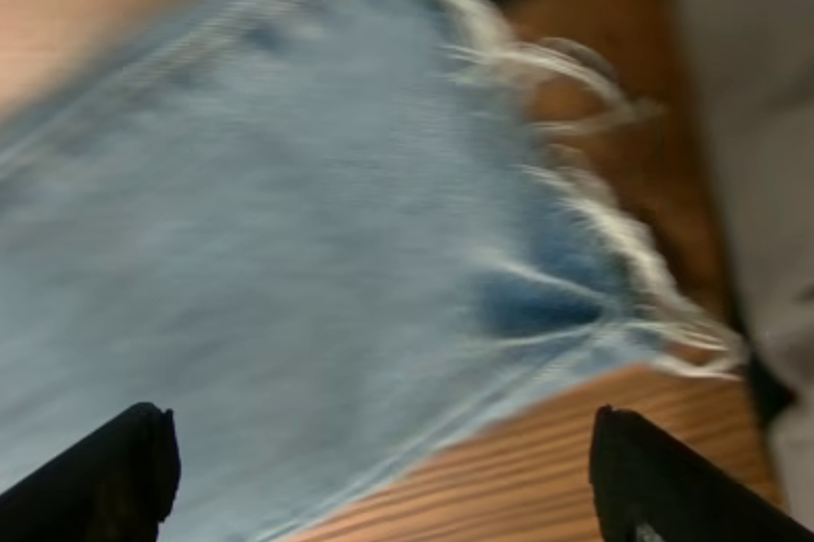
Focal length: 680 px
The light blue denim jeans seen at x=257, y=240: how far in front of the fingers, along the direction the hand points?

7.8 cm

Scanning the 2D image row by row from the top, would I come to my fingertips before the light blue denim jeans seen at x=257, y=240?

no

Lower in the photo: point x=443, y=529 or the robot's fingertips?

point x=443, y=529

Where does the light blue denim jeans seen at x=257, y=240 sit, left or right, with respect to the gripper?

left

